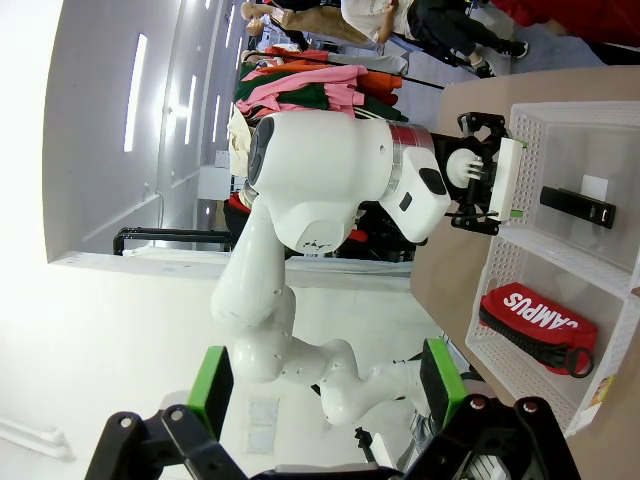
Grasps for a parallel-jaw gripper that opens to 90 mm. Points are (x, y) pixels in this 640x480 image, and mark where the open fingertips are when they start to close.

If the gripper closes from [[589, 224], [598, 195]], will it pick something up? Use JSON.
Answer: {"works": true}

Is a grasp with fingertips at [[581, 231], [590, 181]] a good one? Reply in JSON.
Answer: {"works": true}

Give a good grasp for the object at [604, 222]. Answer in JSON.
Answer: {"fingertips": [[578, 222], [586, 188]]}

